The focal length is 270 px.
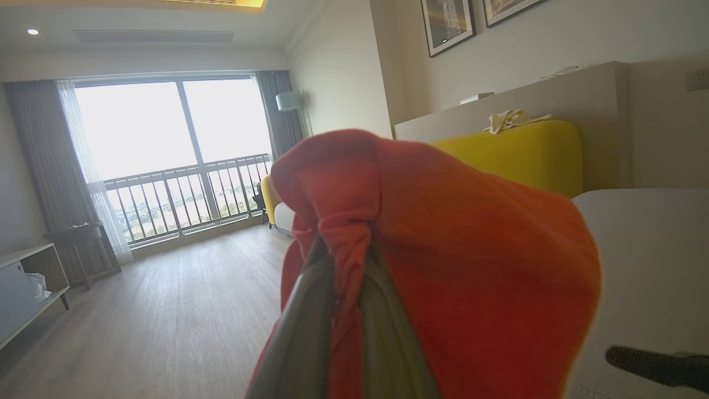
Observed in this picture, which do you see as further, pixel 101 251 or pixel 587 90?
pixel 101 251

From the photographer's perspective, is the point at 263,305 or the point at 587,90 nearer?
the point at 587,90

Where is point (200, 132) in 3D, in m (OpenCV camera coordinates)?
(-1.845, -0.715, 3.279)

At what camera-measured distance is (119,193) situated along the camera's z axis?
285.5 centimetres

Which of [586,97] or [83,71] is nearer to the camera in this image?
[586,97]

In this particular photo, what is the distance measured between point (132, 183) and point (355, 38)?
2799 millimetres

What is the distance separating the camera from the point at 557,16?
58.71 inches

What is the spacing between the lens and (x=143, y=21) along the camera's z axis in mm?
2434

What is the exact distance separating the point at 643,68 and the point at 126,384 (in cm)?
261.3

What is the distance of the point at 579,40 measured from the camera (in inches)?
56.60

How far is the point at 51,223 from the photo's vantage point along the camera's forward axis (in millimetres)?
2341

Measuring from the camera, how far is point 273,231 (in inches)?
113.95

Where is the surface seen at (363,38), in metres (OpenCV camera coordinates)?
(0.092, -1.355, 2.405)

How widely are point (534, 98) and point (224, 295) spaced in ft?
6.499

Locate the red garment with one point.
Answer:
(460, 265)

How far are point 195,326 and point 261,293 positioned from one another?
34.7 cm

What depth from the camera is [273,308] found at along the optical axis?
133.7 centimetres

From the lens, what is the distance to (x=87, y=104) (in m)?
2.708
